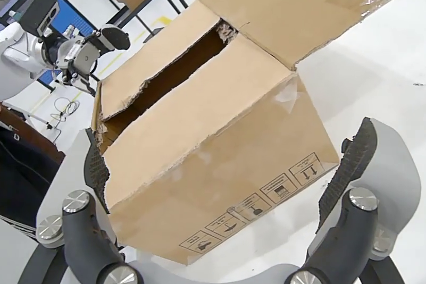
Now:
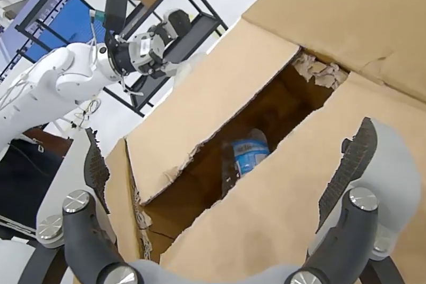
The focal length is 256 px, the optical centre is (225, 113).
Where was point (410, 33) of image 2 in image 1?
[323, 13]
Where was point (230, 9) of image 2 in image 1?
hidden
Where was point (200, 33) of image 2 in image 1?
hidden
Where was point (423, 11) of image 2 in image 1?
out of view
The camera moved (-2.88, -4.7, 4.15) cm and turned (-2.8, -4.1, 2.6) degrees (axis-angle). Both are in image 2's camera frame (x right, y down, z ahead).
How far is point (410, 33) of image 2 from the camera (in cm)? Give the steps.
Match in image 1: (323, 13)
Lens distortion: too large to triangulate
Depth by eye: about 16.2 cm
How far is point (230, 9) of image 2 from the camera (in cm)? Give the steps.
Match in image 1: hidden, so can't triangulate
Depth by eye: about 240.4 cm
